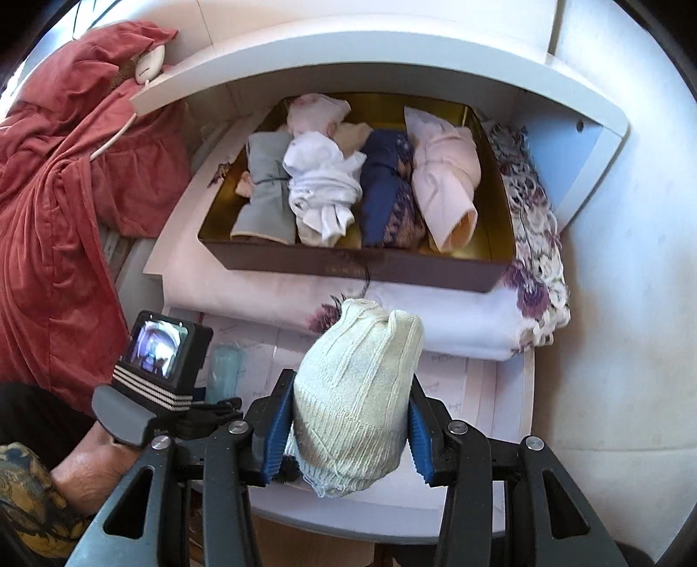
the spot at pixel (566, 297) z distance from camera (centimeters): 19.9
camera depth of the spot at pixel (349, 78) (centimeters): 31.9
sensor-to-spot at pixel (252, 374) distance (centimeters): 30.9
depth of the spot at pixel (374, 272) (centimeters): 20.9
the spot at pixel (290, 267) range from camera (centimeters): 22.3
the spot at pixel (252, 374) ↔ the spot at pixel (566, 297) distance (centimeters): 36.4
